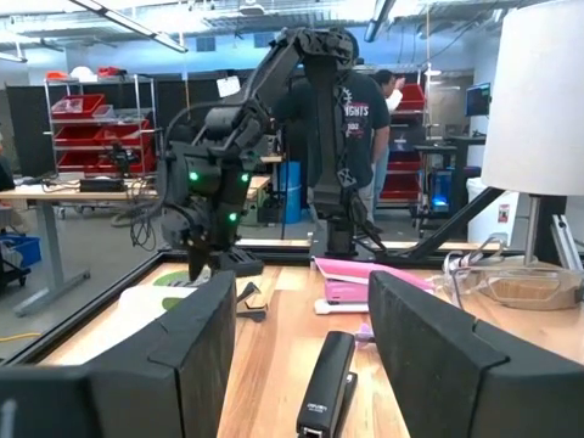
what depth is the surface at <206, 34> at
Close to 5.13 m.
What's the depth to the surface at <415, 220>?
Approximately 4.05 m.
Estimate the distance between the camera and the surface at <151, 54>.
5.15 m or so.
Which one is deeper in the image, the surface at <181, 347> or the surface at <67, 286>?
Probably the surface at <67, 286>.
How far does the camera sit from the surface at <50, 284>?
That's 2.82 m.
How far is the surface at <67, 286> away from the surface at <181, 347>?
That's roughly 3.35 m.
